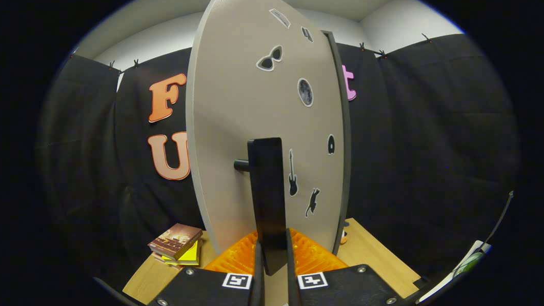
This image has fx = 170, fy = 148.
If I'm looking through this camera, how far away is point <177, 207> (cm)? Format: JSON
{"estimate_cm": 86.5}
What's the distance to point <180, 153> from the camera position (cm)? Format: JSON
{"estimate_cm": 81.7}
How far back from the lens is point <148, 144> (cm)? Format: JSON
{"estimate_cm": 84.1}
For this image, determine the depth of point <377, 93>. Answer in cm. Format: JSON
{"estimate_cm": 78.3}
